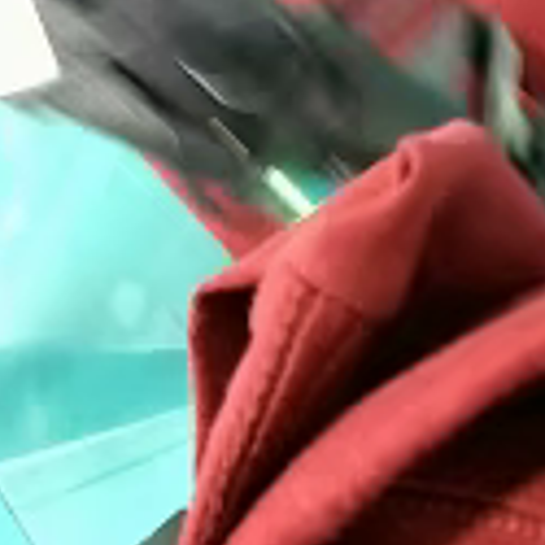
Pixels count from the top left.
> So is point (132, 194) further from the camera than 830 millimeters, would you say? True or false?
False.
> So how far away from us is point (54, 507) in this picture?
About 581 millimeters.
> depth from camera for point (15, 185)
About 620 millimeters.
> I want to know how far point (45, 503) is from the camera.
About 587 millimeters.
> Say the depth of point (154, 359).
About 538 millimeters.
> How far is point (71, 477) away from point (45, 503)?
About 30 millimeters.
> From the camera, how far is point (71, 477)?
About 574 millimeters.
